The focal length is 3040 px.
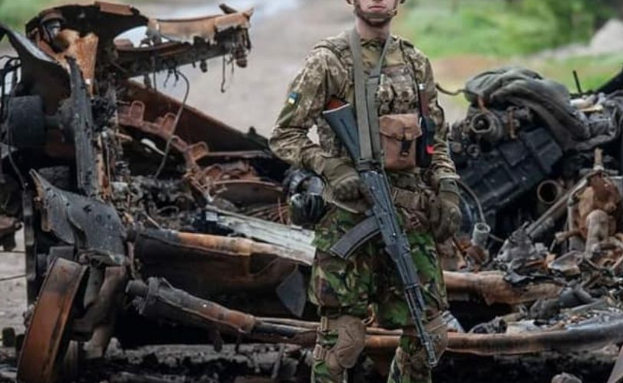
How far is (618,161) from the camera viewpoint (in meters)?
18.6

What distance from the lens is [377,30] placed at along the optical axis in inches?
487

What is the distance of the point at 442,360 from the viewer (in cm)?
1640

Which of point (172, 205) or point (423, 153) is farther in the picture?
point (172, 205)

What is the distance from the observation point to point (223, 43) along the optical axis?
58.3 ft

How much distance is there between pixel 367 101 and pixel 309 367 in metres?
4.59

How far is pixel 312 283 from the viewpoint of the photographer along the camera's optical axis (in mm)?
12420

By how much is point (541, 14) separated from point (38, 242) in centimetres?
4982

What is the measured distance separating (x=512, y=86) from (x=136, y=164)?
237 centimetres

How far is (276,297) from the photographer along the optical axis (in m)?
15.5

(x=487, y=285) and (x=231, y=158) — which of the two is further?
(x=231, y=158)

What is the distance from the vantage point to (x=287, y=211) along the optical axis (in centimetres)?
1822

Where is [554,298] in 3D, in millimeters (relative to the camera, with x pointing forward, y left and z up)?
(15271, -1222, -536)

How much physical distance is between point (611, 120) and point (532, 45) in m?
40.2

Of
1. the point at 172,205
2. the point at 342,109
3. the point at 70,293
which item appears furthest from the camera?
the point at 172,205

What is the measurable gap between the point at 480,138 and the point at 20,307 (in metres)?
4.19

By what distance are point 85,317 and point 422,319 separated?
2.89 meters

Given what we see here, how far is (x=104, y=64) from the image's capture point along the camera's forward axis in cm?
1739

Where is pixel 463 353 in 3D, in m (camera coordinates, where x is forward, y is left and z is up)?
(14.18, -0.71, -0.76)

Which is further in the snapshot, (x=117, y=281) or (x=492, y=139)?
(x=492, y=139)

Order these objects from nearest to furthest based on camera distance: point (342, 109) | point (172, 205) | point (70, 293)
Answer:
1. point (342, 109)
2. point (70, 293)
3. point (172, 205)

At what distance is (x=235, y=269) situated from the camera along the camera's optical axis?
15.3 meters

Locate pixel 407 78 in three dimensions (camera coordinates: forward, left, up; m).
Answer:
(12.40, -0.39, 0.46)
